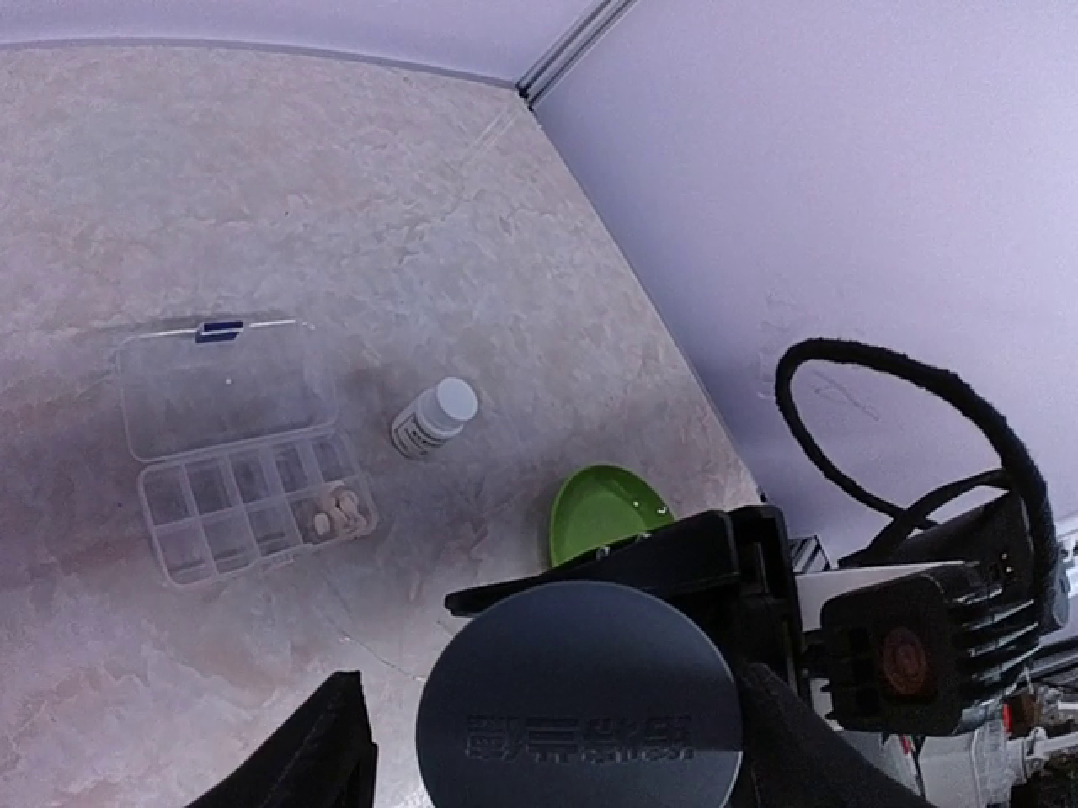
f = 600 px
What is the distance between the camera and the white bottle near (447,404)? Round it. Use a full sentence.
The estimated depth of the white bottle near (447,404) from the camera is 35 centimeters.
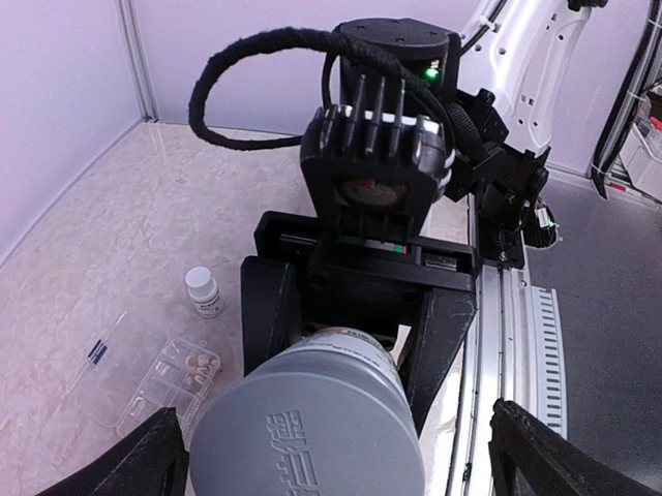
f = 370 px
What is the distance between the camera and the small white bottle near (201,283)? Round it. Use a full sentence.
The estimated depth of the small white bottle near (201,283) from the camera is 37 centimeters.
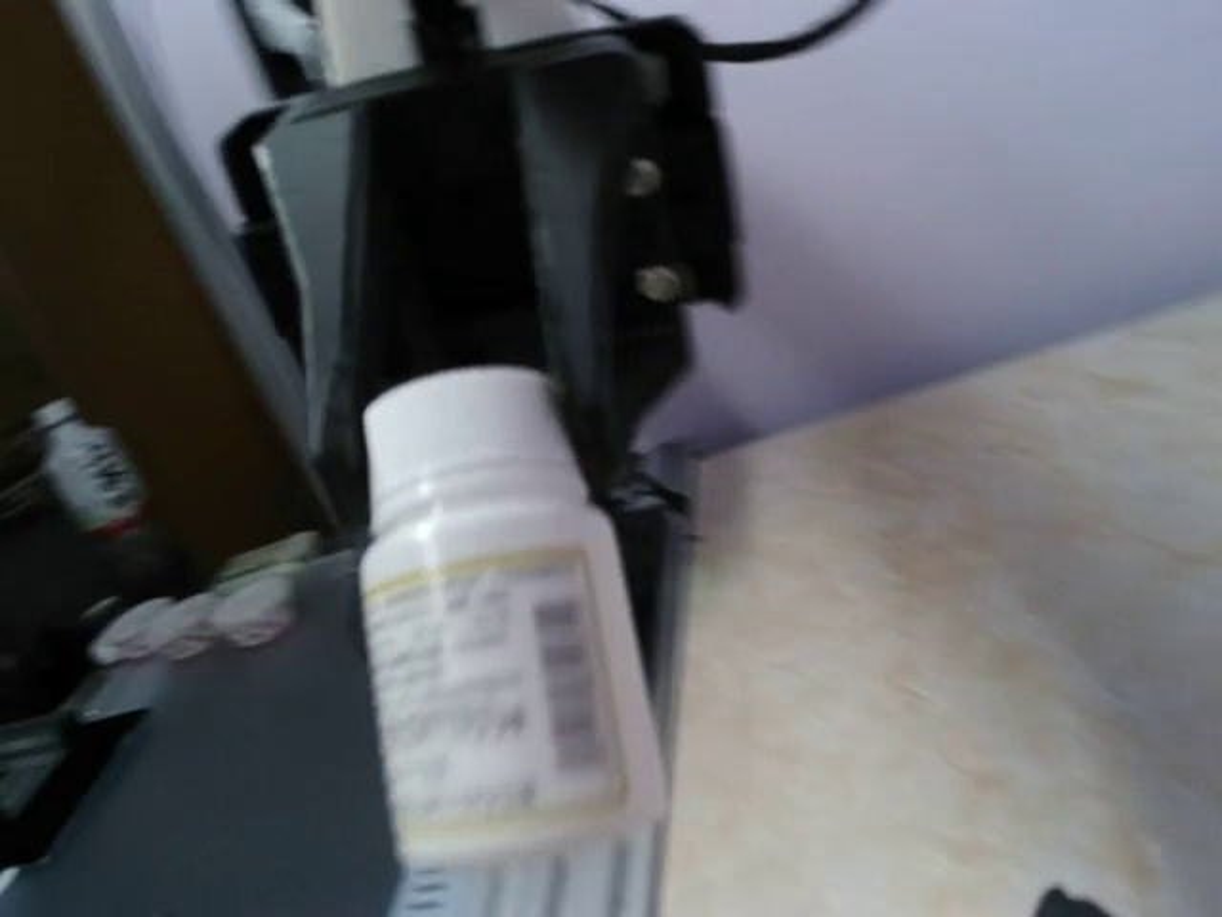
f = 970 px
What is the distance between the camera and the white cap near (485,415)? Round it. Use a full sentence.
The estimated depth of the white cap near (485,415) from the camera is 12 centimeters.
